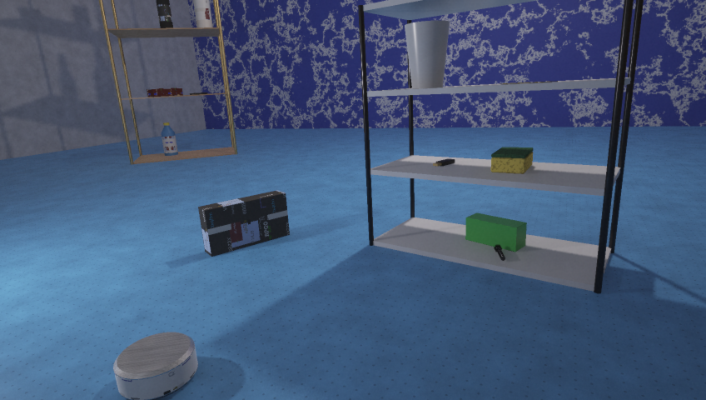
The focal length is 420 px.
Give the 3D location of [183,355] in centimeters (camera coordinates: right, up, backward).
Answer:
(-18.9, -17.3, -46.9)

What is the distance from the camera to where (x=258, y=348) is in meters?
0.53

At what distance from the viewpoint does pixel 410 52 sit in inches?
28.64

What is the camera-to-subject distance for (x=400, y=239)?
85.2 centimetres

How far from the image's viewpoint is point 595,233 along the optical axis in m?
0.85

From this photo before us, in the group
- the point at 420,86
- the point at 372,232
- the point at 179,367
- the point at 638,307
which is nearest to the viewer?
the point at 179,367

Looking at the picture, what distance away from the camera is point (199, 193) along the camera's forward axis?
138.9 cm

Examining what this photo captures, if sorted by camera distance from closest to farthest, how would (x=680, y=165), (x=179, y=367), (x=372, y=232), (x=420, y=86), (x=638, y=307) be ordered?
1. (x=179, y=367)
2. (x=638, y=307)
3. (x=420, y=86)
4. (x=372, y=232)
5. (x=680, y=165)

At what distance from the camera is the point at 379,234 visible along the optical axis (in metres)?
0.92

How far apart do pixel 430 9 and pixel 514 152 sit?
30.0 centimetres

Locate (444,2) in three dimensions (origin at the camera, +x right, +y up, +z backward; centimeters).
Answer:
(15.4, 33.2, -70.7)

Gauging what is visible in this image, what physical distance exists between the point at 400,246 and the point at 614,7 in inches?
94.12

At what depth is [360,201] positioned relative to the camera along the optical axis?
1.19 metres

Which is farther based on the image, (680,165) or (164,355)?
(680,165)

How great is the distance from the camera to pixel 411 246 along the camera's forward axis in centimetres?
81.4

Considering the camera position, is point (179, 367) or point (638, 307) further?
point (638, 307)

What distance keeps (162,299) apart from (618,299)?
2.268 ft

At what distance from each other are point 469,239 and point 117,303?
2.070 feet

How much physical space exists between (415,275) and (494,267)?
0.14 meters

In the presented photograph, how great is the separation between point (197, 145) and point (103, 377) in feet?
7.95

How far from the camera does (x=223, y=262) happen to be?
31.84 inches

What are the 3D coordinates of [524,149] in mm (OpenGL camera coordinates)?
(305, 90, -749)
